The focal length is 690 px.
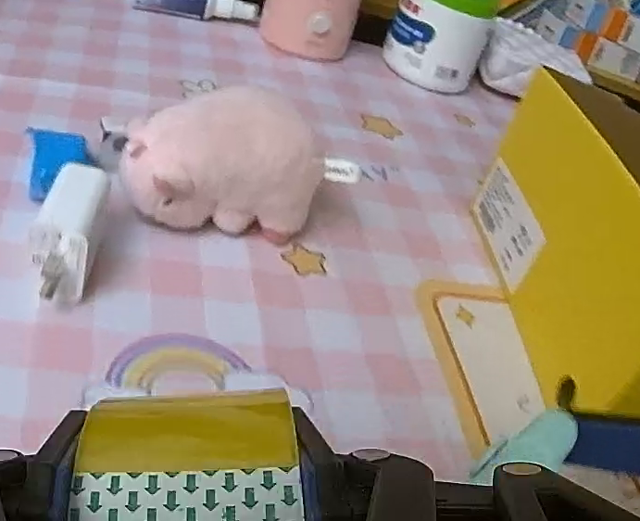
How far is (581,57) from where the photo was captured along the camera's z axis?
0.79 meters

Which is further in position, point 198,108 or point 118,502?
point 198,108

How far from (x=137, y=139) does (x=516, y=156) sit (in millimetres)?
244

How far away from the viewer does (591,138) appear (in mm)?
365

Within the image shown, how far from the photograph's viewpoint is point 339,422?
31.1cm

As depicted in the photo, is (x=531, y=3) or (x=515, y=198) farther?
(x=531, y=3)

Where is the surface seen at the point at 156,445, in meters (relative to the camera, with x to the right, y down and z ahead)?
(-0.026, 0.031, 0.110)

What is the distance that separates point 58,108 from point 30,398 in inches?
9.55

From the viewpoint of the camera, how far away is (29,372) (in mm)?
274

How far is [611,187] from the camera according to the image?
13.43 inches

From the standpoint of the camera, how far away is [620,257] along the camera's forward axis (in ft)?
1.07

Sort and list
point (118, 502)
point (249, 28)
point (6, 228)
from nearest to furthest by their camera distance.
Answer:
point (118, 502) < point (6, 228) < point (249, 28)

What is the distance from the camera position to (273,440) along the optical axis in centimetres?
11.2

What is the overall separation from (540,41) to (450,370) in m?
0.49

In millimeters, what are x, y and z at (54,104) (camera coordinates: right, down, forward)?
(-178, -107, 438)

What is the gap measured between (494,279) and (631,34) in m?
0.54

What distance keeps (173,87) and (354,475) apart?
0.45 metres

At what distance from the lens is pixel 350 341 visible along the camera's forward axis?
0.35 metres

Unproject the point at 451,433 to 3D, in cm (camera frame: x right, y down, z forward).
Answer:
(6.6, 8.3, 32.8)

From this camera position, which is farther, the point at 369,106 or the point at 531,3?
the point at 531,3

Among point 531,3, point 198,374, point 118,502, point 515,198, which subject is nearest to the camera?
point 118,502

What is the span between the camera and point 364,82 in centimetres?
61.9
